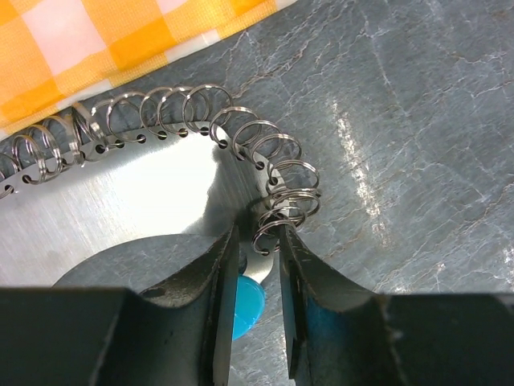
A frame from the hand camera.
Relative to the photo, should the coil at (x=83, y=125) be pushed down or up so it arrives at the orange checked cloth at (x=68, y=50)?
up

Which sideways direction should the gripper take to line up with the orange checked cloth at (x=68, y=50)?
left

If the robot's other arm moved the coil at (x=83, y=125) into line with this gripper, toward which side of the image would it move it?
right

